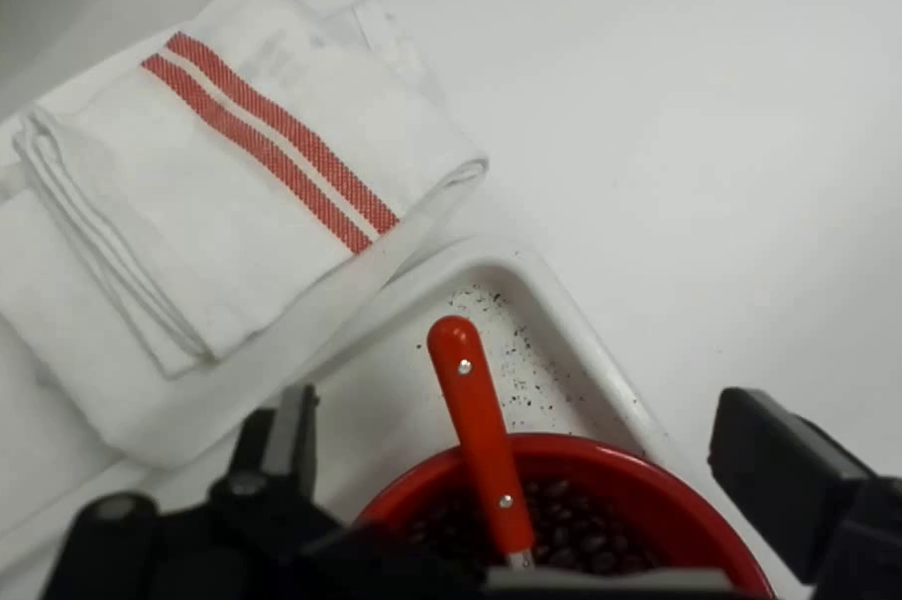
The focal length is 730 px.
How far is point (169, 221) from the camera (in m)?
0.285
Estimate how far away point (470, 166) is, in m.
0.295
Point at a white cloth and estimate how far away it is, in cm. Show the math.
Location: (257, 172)
Endpoints: (34, 352), (402, 38)
Apparent span = √((402 - 34)² + (352 - 38)²) = 484 px
Actual span ≈ 20.4 cm
Depth = focal length · actual span / apparent span = 730 · 20.4 / 484 = 30.8 cm
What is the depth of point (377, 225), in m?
0.283
